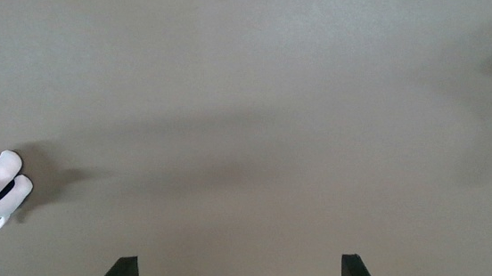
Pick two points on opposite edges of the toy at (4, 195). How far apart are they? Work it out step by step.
Real size ~ 14.1 cm
Opposite edges: (4, 150), (4, 224)
Apparent size = 224 - 150 = 74 px
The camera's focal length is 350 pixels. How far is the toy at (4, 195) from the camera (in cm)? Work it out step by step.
Distance from the camera = focal length * real size / apparent size = 350 * 14.1 / 74 = 66.7 cm
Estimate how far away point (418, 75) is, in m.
0.584
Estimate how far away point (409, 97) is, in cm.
59.2
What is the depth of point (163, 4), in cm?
57.5
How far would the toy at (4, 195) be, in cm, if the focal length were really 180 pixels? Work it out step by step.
Distance from the camera = focal length * real size / apparent size = 180 * 14.1 / 74 = 34.3 cm
